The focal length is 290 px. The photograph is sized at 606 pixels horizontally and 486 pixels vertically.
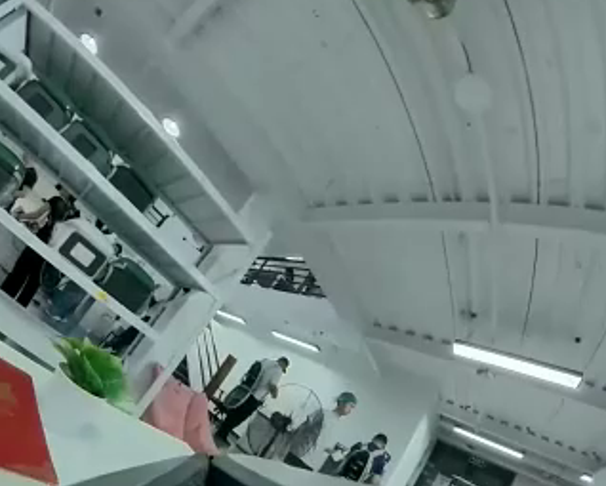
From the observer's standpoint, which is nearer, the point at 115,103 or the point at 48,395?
the point at 48,395

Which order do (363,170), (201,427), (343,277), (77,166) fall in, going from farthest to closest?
(343,277) → (363,170) → (201,427) → (77,166)

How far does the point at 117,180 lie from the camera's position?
4.189 ft

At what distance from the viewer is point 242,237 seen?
1.849 meters

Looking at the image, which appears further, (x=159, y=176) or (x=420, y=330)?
(x=420, y=330)

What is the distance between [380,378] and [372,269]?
2296 mm

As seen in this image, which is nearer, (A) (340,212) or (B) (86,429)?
(B) (86,429)

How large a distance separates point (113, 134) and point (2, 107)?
684 mm

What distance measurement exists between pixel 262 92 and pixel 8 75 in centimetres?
169.4

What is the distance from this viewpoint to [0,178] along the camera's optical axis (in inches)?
34.14

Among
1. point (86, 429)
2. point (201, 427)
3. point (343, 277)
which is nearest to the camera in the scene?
point (86, 429)

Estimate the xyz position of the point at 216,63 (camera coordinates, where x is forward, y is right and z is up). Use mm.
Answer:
(2134, -578, 1440)

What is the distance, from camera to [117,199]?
116.9 cm

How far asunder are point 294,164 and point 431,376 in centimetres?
363.7

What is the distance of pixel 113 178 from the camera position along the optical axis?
1.264 meters

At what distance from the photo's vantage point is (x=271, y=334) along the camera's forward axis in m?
5.423

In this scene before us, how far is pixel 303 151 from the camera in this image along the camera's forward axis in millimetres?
2507

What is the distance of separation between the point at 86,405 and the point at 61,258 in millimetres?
1005

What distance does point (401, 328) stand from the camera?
373.0cm

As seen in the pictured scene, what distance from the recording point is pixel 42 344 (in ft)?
3.202

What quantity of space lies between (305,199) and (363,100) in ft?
3.784

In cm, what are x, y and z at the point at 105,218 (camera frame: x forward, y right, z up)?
(153.8, -119.3, 21.4)

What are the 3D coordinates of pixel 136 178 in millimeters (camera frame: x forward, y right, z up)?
(1356, -834, 380)
